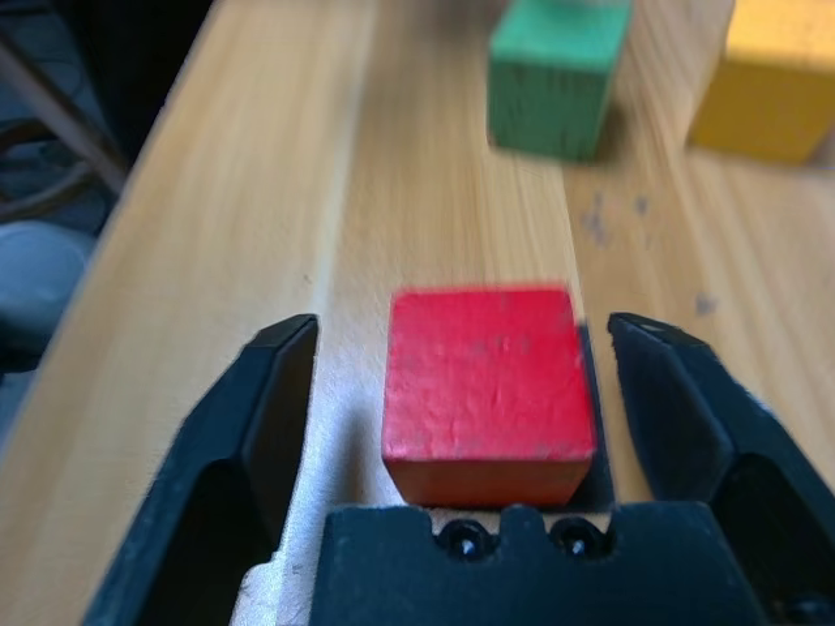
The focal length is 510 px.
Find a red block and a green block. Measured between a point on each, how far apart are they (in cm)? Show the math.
Red block: pixel (488, 423), depth: about 9.8 cm
Green block: pixel (555, 48), depth: about 16.5 cm
Gap in the image plane: about 11.2 cm
Depth gap = 16.5 - 9.8 = 6.7 cm
Total distance = sqrt(gap in the image plane^2 + depth gap^2) = sqrt(11.2^2 + 6.7^2) = 13.1 cm
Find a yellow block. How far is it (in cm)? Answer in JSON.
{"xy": [766, 110], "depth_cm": 16.7}
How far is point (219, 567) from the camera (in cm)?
7.8
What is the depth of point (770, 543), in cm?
7.3
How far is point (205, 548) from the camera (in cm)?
7.4
